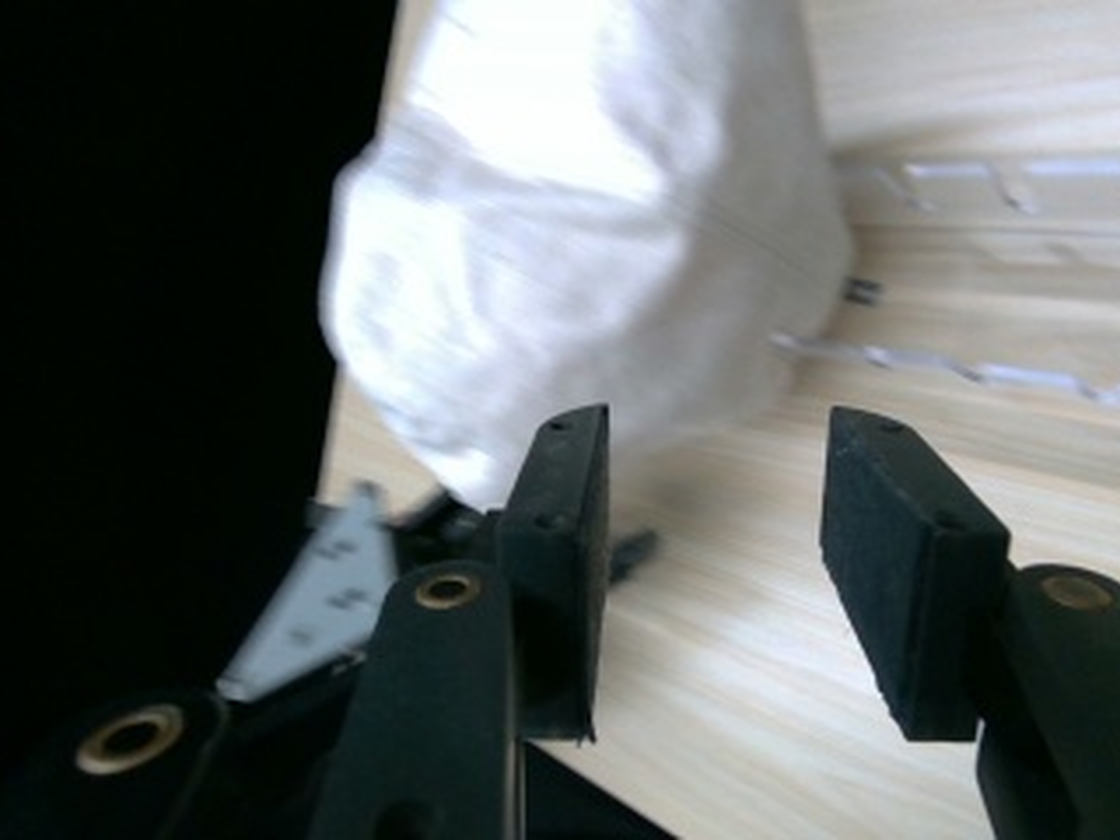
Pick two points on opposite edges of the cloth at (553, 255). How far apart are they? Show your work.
Physical size ≈ 19.5 cm
Edges: (330, 255), (852, 255)
Size in pixels = 852 - 330 = 522 px
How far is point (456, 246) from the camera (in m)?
0.240
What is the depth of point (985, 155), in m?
0.310
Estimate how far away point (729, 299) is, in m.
0.257
